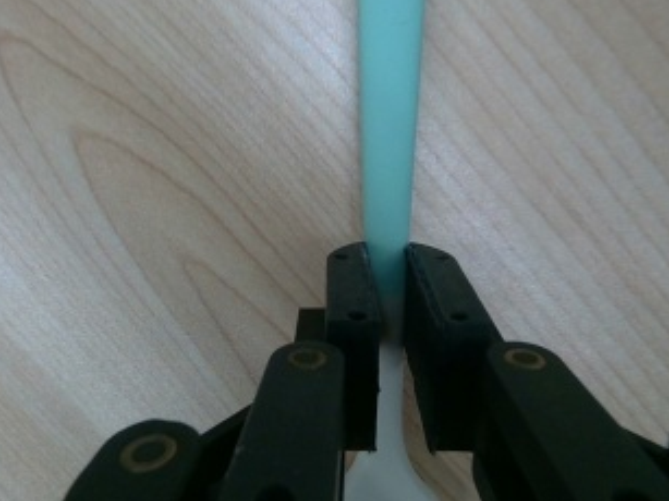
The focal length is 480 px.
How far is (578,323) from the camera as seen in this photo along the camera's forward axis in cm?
11.4

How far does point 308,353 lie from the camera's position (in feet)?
0.235

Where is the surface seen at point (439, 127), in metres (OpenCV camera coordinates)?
(0.025, -0.029, 0.111)

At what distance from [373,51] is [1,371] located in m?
0.116

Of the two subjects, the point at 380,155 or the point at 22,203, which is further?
the point at 22,203

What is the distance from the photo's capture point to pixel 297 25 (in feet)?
0.360

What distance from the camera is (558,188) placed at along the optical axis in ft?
0.366

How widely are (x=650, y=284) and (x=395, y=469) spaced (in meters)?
0.076

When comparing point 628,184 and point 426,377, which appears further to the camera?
point 628,184

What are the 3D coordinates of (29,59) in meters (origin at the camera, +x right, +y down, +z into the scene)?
(-0.071, -0.044, 0.112)

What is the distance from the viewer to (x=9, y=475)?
4.74 inches

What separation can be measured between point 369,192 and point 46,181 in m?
0.077

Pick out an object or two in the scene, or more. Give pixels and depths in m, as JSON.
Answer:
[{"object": "utensil", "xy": [380, 471], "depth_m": 0.109}, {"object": "handle", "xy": [388, 112], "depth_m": 0.084}]

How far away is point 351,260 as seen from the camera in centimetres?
8.9

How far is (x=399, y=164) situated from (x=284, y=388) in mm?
46

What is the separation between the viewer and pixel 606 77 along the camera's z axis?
0.358 feet

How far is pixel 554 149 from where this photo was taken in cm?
11.1
